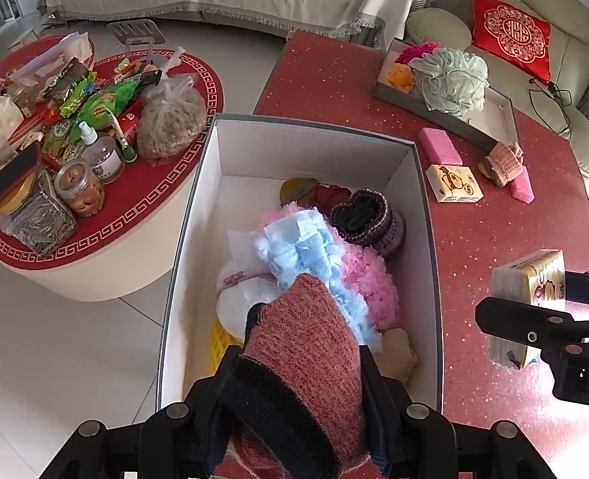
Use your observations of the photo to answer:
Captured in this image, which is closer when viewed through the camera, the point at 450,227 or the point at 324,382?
the point at 324,382

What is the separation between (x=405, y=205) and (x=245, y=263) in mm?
172

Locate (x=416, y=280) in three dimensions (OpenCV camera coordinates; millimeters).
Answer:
(109, 35, 255)

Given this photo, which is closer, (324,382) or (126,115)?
(324,382)

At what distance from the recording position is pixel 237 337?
0.224 meters

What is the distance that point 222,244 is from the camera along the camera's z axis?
32.1cm

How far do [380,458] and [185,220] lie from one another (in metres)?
0.201

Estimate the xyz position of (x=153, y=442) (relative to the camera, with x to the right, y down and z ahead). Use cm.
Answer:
(-3.4, 4.7, 5.5)

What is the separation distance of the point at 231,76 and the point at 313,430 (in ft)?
4.702

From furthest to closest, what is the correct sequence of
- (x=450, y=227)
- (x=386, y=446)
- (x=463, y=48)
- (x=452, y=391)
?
(x=463, y=48) > (x=450, y=227) > (x=452, y=391) > (x=386, y=446)

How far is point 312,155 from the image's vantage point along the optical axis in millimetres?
323

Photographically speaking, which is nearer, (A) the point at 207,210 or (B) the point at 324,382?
(B) the point at 324,382

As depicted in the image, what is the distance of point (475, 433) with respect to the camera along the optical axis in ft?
0.197

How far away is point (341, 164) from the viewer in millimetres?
332

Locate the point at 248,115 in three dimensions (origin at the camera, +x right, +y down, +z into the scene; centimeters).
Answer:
(-4.5, -12.3, 28.0)

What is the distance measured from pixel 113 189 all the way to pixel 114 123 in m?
0.151

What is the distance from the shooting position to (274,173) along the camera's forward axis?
0.355 metres

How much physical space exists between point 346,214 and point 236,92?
1.135 metres

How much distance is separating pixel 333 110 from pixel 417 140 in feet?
0.451

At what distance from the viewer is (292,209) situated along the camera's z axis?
28.1 cm

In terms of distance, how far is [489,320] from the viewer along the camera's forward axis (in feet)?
0.407

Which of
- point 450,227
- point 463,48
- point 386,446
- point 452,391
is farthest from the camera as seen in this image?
point 463,48

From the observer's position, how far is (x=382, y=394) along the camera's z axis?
78 millimetres
